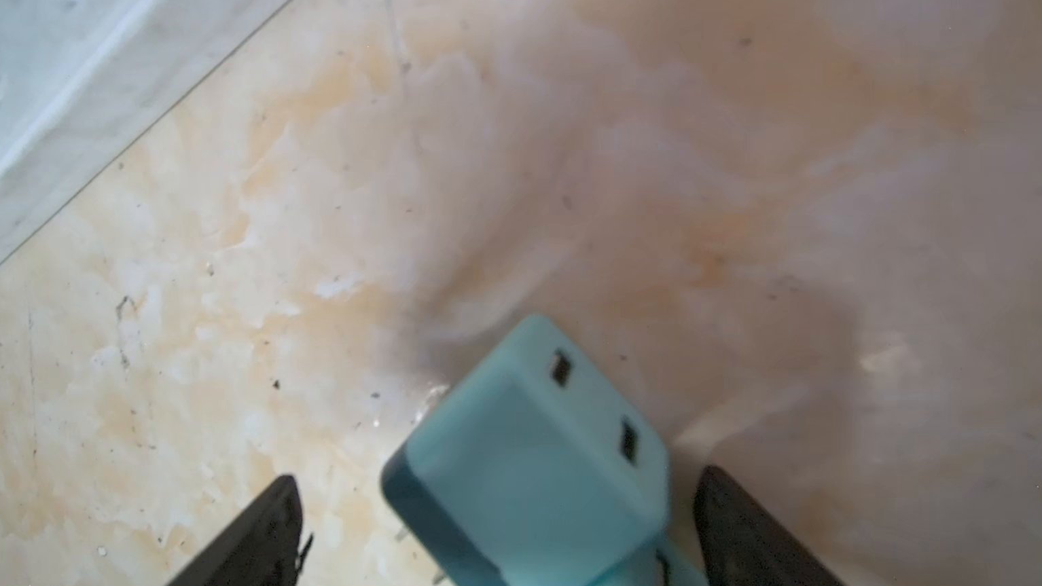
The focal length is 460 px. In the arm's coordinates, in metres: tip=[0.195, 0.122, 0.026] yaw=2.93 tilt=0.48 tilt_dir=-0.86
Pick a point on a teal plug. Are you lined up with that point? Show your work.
Teal plug: at (530, 481)
Spot straight below the gripper: (486, 503)
Gap right in the image ≈ 0.012 m
Gap up in the image ≈ 0.013 m
Image right, in the arm's axes = (cos(yaw), sin(yaw)) = (cos(2.93), sin(2.93)) = (-0.978, 0.210)
Image up, in the arm's axes = (-sin(yaw), cos(yaw)) = (-0.210, -0.978)
Move = gap right × image right + gap up × image up = 0.012 × (-0.978, 0.210) + 0.013 × (-0.210, -0.978) = (-0.014, -0.010) m
Goal = tip + move = (0.195, 0.122) + (-0.014, -0.010) = (0.181, 0.112) m
Length of the move = √((-0.014)² + (-0.010)²) = 0.017 m
Lined up (within 0.02 m)? 0.017 < 0.02, so yes
